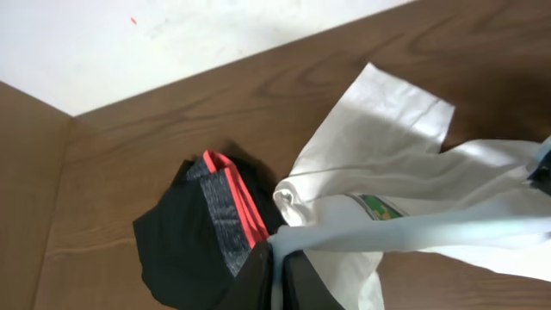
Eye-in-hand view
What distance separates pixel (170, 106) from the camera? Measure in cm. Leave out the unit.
62.8
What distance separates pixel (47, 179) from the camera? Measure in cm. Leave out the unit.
63.4
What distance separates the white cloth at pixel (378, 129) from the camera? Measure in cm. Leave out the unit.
45.9
